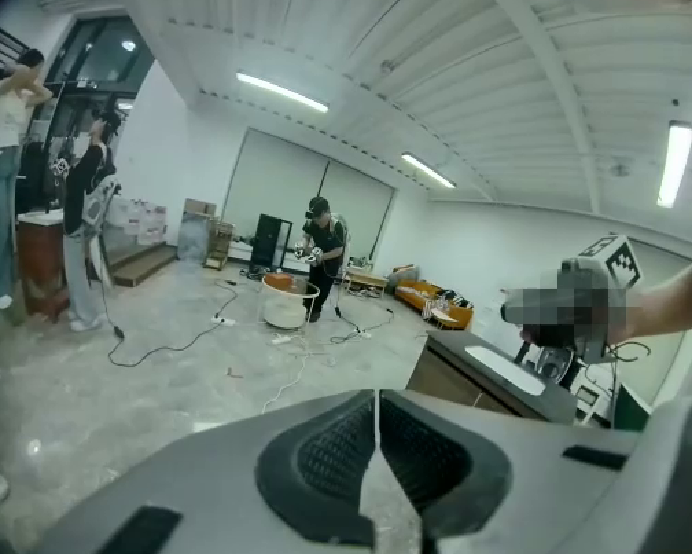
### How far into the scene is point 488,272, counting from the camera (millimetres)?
3485 millimetres.

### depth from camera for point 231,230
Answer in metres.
3.787 metres.

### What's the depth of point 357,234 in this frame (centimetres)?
503.1 centimetres.

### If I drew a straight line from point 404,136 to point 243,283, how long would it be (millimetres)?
3438 millimetres.

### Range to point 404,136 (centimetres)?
294.4 centimetres.

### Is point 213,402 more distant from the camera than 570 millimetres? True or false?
True.

